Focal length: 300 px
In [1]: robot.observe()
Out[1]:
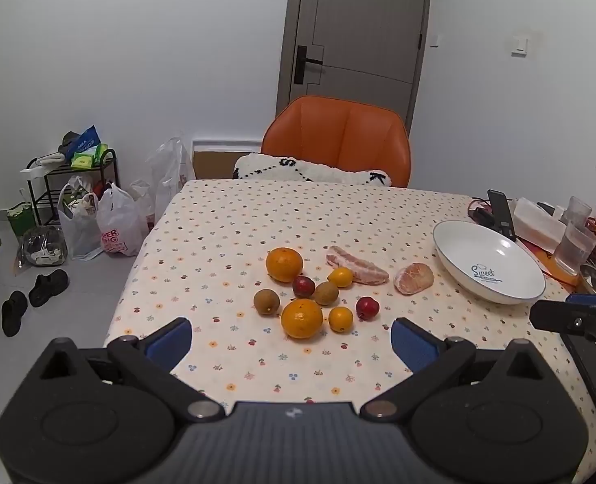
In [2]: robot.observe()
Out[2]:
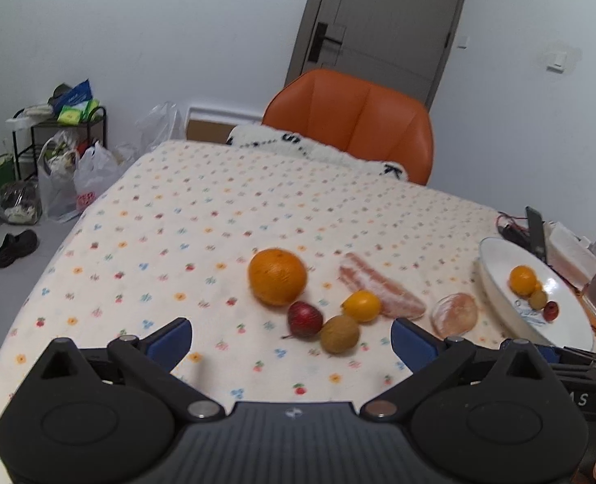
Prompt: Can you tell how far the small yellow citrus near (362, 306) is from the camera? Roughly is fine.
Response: 218 mm.

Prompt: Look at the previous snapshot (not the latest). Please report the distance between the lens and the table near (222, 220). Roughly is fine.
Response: 463 mm.

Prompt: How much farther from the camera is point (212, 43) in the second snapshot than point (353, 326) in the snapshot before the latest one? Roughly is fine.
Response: 986 mm.

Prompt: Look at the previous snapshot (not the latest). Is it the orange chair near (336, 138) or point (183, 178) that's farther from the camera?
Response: Point (183, 178).

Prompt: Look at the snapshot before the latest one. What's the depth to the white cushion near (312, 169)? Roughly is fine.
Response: 886 mm.

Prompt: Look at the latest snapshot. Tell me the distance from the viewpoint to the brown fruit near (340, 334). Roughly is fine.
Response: 188 mm.

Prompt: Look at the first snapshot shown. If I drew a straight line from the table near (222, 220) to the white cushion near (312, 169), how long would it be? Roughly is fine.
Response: 487 mm.

